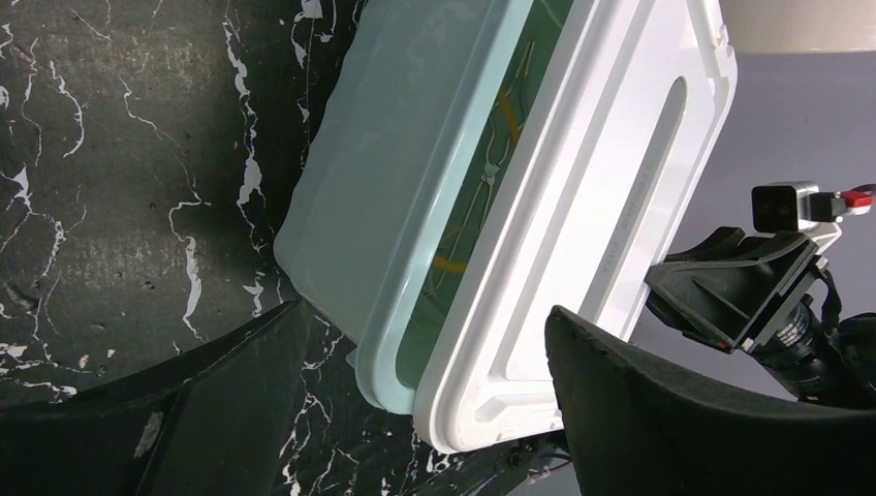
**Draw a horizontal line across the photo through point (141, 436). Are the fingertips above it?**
Yes.

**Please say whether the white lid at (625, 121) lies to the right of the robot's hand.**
Yes.

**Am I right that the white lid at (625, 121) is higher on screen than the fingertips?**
Yes.

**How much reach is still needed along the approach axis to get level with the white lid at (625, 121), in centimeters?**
11.2 centimeters in the pointing direction.

